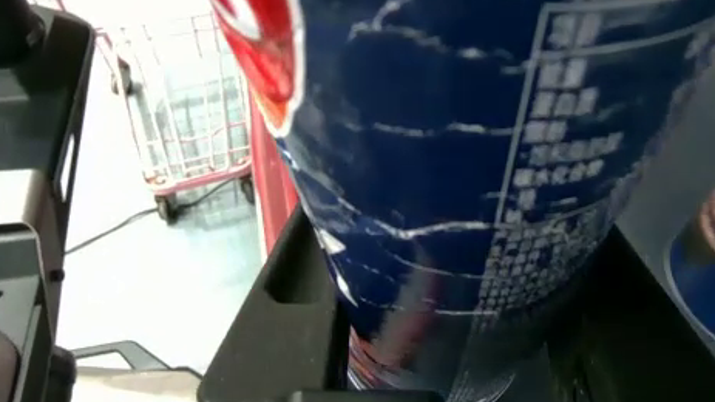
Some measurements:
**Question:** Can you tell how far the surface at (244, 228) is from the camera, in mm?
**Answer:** About 1173 millimetres

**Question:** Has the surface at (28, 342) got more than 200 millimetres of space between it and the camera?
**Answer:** Yep

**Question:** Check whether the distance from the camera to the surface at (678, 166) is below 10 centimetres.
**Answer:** Nope

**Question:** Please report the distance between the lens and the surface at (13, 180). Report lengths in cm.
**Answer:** About 41.8 centimetres

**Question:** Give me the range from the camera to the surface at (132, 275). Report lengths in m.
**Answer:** About 1.134 metres

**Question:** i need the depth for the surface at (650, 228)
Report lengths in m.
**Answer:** About 0.222 metres

